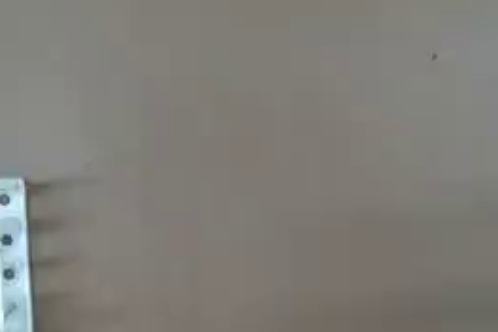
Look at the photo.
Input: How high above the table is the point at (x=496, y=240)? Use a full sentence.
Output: Measured up from the table, the point at (x=496, y=240) is at 0 cm.
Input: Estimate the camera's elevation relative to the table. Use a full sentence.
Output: The camera is 61 cm above the table.
